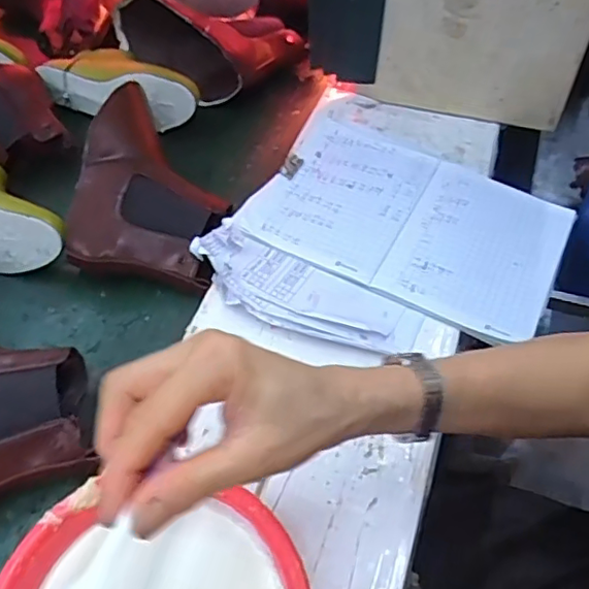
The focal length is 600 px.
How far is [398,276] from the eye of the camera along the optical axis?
0.60 m

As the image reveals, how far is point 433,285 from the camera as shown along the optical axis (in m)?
0.59

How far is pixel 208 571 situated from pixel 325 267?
11.98 inches

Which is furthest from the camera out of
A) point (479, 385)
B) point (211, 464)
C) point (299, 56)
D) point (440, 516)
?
point (299, 56)

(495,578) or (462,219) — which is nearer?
(495,578)

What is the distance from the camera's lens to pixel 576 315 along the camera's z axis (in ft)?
1.98

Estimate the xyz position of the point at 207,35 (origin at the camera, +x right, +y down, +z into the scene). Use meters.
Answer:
(-0.115, -0.344, 0.775)

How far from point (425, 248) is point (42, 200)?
0.47 m

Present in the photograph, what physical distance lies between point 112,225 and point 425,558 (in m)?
0.43

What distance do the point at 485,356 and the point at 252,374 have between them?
160mm

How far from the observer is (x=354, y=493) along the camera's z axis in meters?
0.49

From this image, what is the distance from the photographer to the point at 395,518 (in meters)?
0.48

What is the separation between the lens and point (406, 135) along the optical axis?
0.74m

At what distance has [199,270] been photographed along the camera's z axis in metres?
0.61

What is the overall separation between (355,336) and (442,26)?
1.262ft

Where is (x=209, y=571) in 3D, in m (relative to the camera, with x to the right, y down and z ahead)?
(-0.055, 0.178, 0.402)

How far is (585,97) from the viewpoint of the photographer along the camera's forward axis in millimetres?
924

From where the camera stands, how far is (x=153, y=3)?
79.2cm

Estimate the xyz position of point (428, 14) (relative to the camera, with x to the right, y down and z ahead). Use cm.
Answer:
(15.2, -31.7, 66.7)

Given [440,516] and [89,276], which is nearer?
[440,516]

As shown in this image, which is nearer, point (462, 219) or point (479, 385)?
point (479, 385)

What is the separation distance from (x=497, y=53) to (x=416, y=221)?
22.7 cm

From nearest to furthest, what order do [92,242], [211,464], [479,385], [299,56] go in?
1. [211,464]
2. [479,385]
3. [92,242]
4. [299,56]
